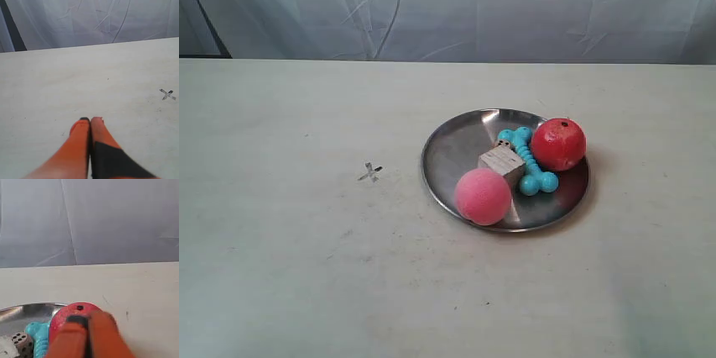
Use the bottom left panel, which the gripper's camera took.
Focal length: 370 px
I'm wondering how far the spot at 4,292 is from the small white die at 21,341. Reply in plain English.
A string stretched from the small white die at 21,341 to the spot at 4,292 would measure 21.6cm.

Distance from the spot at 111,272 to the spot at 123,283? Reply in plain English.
Between the spot at 123,283 and the spot at 111,272, the distance is 4.8cm.

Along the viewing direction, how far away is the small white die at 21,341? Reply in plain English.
The small white die at 21,341 sits 47.4cm from the camera.

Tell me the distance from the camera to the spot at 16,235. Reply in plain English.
From the look of it, the spot at 16,235 is 89.5cm from the camera.

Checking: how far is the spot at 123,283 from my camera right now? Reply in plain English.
From the look of it, the spot at 123,283 is 64.2cm from the camera.

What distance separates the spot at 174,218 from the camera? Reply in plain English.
In camera coordinates, the spot at 174,218 has a depth of 77.6cm.

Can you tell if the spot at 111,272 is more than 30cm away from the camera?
Yep.

